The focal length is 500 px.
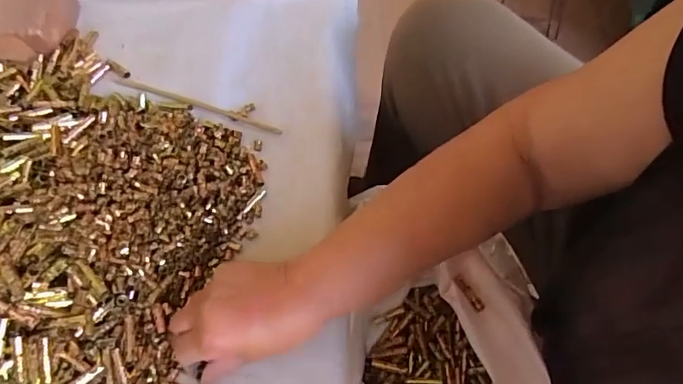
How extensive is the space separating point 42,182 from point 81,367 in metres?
0.165

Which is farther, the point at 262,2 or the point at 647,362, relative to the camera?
the point at 262,2

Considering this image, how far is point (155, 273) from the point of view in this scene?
46.7cm

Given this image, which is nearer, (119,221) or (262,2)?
(119,221)

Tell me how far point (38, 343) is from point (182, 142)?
21.5 centimetres

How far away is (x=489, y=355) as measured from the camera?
1.571ft

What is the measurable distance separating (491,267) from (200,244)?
288mm

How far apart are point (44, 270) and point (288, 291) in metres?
0.210

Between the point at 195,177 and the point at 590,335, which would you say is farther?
the point at 195,177

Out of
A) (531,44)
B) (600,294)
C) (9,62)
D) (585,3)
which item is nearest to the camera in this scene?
(600,294)

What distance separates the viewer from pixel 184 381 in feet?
1.446

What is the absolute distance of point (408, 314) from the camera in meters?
0.592

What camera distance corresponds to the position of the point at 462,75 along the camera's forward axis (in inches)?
22.27

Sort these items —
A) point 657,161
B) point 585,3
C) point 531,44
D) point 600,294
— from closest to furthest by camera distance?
1. point 657,161
2. point 600,294
3. point 531,44
4. point 585,3

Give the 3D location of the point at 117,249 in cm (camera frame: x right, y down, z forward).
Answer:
(-20.2, 5.2, 46.0)

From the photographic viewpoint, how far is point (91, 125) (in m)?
0.516

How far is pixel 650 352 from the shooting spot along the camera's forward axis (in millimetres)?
280

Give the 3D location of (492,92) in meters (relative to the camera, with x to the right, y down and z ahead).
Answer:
(0.172, -0.113, 0.564)

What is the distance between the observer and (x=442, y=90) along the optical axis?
0.575m

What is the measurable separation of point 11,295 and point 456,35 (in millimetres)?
489

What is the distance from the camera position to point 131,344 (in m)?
0.442

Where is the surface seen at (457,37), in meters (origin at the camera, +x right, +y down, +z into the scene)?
(0.130, -0.172, 0.551)

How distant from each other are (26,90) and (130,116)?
12.4cm
